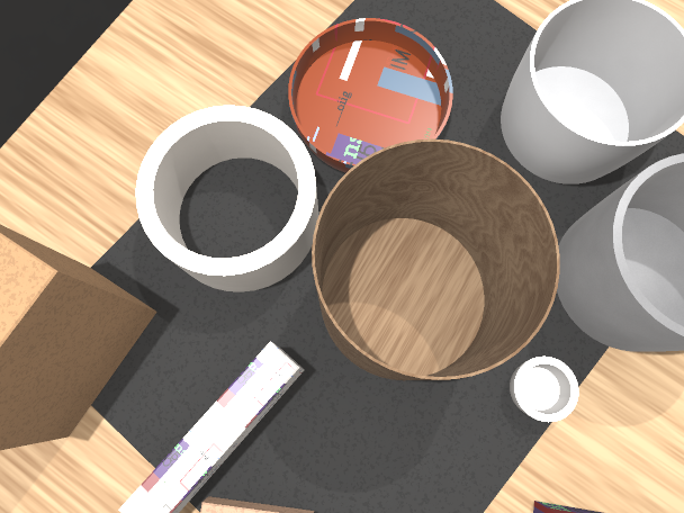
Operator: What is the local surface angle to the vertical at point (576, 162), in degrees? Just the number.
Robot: 2
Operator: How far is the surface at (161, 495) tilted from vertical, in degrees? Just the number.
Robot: 90
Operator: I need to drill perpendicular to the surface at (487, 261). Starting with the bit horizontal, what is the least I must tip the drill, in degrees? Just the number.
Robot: 0
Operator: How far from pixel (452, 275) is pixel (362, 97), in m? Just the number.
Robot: 0.13
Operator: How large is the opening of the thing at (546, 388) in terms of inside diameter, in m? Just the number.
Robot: 0.03
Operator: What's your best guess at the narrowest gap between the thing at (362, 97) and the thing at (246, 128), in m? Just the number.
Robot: 0.01
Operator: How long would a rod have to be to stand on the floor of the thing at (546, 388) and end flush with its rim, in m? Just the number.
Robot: 0.01
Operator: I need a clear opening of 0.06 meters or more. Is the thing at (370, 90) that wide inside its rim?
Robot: Yes
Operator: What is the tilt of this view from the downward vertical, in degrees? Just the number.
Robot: 14
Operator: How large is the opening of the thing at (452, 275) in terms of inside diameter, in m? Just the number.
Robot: 0.10
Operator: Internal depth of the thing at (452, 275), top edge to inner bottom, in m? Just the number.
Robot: 0.10
